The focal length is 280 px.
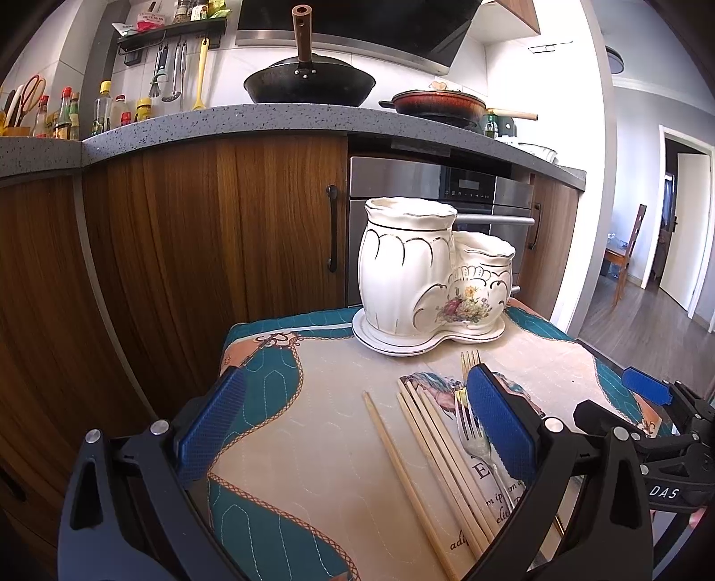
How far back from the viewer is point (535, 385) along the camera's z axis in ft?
0.75

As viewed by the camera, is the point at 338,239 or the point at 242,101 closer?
the point at 338,239

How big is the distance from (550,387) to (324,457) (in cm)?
23.4

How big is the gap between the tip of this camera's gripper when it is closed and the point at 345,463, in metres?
0.10

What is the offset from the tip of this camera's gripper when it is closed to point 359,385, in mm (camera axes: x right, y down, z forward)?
(5, 50, 113)

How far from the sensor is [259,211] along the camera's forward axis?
0.41 meters

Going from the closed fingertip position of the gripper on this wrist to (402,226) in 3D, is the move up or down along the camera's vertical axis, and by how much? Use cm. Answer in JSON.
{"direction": "up", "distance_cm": 8.9}

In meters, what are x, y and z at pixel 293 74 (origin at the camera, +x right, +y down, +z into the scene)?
(-0.134, -0.489, 0.460)

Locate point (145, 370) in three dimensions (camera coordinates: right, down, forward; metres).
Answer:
(-0.416, 0.154, 0.415)

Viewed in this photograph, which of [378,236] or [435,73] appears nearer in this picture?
[378,236]

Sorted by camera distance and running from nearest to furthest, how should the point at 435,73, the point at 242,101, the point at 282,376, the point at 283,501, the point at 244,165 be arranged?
the point at 283,501, the point at 282,376, the point at 244,165, the point at 242,101, the point at 435,73

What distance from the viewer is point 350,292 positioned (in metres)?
0.54

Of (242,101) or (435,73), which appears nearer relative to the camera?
(242,101)

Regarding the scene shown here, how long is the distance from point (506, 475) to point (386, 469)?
9.2 centimetres

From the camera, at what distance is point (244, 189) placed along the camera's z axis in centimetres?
38.1

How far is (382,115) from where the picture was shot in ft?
1.27

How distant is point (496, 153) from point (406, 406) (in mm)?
586

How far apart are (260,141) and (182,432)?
16.30 inches

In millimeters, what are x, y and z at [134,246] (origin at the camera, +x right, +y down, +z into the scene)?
(-352, -76, 334)

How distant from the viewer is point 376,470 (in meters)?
0.16

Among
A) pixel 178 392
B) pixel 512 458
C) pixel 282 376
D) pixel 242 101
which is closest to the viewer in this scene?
pixel 512 458

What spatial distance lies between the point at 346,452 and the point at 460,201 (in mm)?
558

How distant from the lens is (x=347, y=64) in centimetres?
51.5

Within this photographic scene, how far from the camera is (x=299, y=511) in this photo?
0.428 feet

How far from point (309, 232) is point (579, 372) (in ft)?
1.49

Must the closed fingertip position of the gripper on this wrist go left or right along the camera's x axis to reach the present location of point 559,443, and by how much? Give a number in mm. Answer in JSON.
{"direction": "right", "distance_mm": 57}

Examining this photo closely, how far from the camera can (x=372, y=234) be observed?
0.24m
